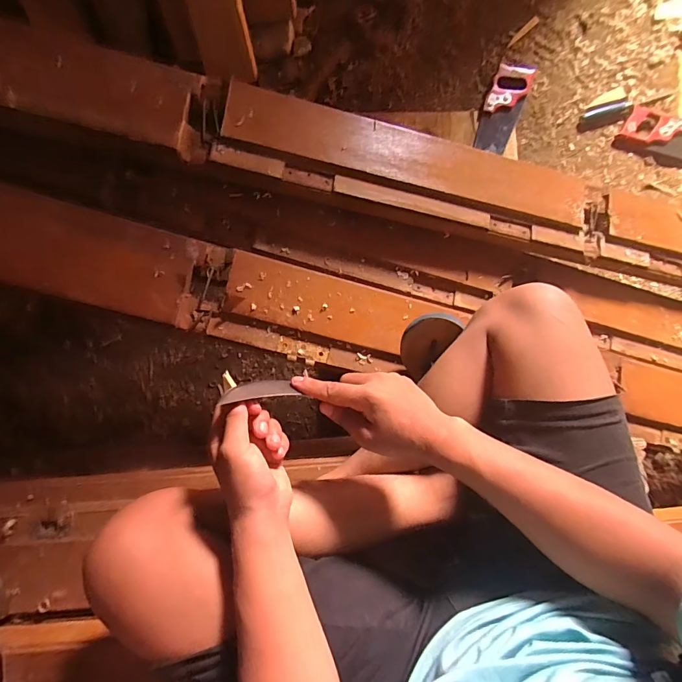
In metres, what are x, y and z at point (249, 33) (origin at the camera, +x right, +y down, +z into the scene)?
(-0.222, -0.744, 0.966)

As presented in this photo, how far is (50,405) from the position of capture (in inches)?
35.00

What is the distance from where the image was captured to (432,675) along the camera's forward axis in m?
0.340

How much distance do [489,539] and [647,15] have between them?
1.313 metres

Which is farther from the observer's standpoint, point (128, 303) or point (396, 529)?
point (128, 303)

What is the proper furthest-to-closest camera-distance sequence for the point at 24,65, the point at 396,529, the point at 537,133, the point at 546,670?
the point at 537,133
the point at 24,65
the point at 396,529
the point at 546,670

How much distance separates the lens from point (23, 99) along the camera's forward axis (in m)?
0.507

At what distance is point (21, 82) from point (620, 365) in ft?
3.224

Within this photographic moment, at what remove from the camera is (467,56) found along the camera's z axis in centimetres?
101.3

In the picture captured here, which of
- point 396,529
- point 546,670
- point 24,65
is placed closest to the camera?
point 546,670

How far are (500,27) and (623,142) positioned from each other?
1.414 ft

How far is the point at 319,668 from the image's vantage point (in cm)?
31.4

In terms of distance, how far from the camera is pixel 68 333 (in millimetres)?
937

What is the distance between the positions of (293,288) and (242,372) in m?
0.380

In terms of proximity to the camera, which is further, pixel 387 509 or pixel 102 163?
pixel 102 163

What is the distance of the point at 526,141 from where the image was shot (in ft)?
3.200

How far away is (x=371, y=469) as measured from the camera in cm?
49.6

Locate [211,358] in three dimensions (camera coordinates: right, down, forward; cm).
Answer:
(-29.3, 4.0, 90.3)

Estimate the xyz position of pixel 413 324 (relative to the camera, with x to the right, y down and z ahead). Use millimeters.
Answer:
(100, -23, 552)

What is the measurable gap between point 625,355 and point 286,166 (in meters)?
0.677

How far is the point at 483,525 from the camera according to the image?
459 mm

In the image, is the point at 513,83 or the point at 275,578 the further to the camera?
the point at 513,83

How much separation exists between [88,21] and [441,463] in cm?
139.4
